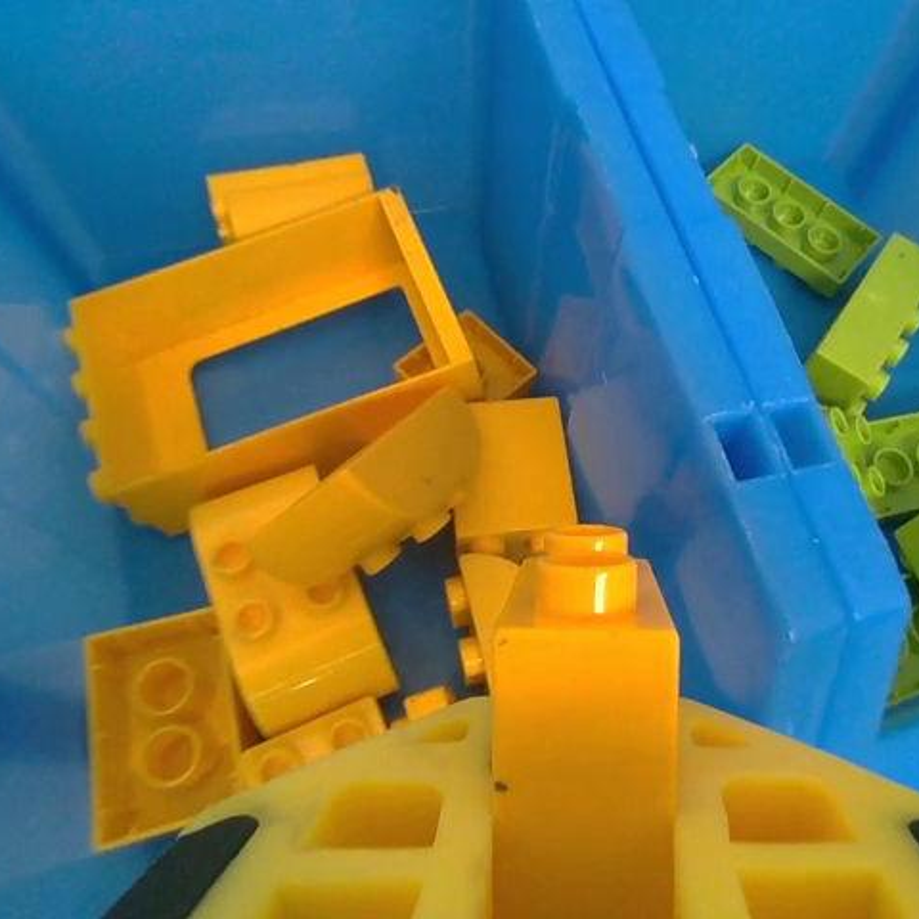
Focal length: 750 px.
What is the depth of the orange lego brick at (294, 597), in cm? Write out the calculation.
Physical size ≈ 3.1 cm
Edges: (220, 625), (355, 576)
Size in pixels = √((355 - 220)² + (625 - 576)²) = 144 px
Depth = focal length · physical size / size in pixels = 750 · 3.1 / 144 = 16.1 cm
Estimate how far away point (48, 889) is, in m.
0.14
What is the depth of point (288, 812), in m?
0.06
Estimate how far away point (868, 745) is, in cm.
13.5
